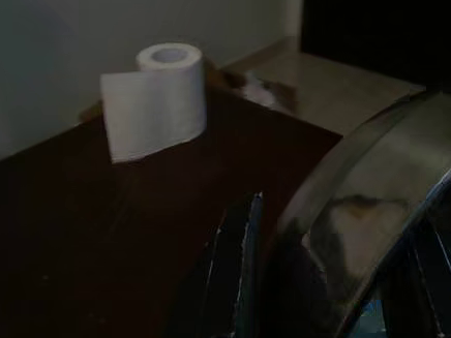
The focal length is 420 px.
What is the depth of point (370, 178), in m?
0.08
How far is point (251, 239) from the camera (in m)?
0.09
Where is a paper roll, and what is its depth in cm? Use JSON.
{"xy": [154, 104], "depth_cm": 42.6}
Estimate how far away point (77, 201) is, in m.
0.39
